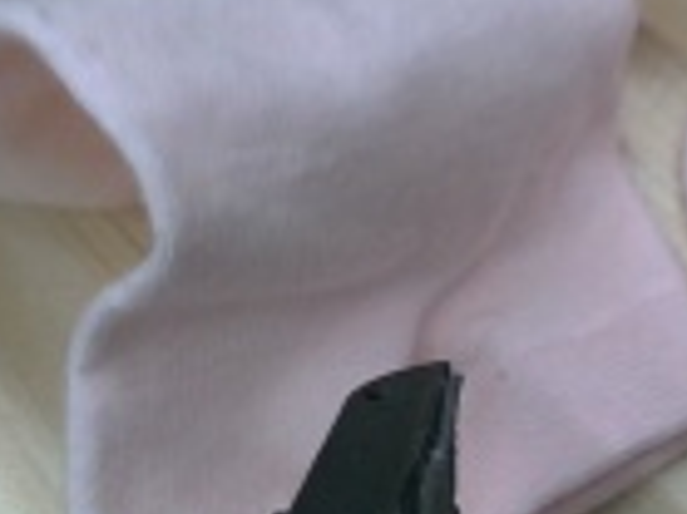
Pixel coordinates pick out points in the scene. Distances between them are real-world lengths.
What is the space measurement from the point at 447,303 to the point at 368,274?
20 millimetres

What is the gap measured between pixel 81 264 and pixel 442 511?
9.6cm

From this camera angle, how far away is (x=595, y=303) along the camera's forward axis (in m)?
0.144

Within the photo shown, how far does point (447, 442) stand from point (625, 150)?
3.09 inches

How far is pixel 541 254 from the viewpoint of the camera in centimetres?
14.9

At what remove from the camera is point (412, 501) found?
7.6cm

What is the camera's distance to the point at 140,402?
0.119 m

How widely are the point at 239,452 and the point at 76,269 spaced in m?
0.057

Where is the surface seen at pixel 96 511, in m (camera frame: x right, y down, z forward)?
(-0.026, 0.027, 0.119)

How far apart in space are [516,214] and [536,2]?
1.10 inches

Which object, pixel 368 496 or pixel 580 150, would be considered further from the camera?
pixel 580 150

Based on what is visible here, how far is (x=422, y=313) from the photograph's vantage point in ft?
0.460

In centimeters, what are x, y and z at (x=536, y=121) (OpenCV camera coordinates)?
(2.6, -1.8, 14.2)

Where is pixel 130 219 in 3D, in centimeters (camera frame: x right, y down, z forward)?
(-3.0, -0.5, 16.9)

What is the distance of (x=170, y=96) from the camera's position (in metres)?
0.124

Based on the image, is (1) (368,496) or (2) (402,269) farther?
(2) (402,269)

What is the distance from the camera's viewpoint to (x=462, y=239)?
14.0cm

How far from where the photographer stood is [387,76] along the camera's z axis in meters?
0.130

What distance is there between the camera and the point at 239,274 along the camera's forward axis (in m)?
0.131
